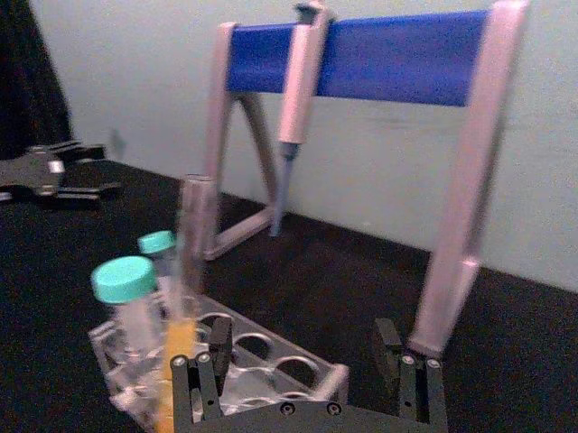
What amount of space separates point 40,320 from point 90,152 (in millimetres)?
195

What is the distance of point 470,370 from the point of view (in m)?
0.30

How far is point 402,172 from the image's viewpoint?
0.45m

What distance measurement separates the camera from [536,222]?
0.38 meters

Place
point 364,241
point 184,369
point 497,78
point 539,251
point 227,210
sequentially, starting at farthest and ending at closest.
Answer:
point 227,210, point 364,241, point 539,251, point 497,78, point 184,369

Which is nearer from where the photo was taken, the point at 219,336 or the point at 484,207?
the point at 219,336

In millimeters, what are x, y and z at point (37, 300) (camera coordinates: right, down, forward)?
(-276, 93, 390)

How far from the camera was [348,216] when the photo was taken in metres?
0.53

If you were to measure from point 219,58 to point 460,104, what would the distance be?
0.26 metres

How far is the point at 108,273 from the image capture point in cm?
22.1

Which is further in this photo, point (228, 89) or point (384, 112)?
point (384, 112)

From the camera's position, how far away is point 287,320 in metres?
0.36

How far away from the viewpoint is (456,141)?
0.40 meters

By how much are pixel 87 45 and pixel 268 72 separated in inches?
23.23

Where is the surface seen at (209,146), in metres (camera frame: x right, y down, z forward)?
(-0.093, -0.084, 0.424)

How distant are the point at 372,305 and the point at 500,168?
20.3 cm

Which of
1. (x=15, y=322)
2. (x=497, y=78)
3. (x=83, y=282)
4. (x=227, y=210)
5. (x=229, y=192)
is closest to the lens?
(x=497, y=78)

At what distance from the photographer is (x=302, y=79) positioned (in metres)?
0.32

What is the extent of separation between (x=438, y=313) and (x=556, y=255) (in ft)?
0.62

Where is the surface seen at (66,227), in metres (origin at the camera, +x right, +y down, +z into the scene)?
(-0.341, 0.017, 0.544)

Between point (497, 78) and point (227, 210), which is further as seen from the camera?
point (227, 210)

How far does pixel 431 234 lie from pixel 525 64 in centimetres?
21.5

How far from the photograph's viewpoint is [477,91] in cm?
25.4
